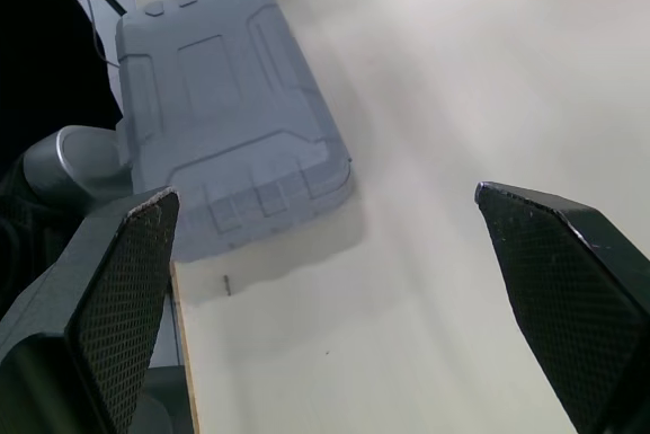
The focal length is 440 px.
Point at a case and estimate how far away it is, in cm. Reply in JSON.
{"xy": [228, 118], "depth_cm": 24.5}
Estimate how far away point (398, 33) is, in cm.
30.4
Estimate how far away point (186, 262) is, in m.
0.24
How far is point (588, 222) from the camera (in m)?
0.07
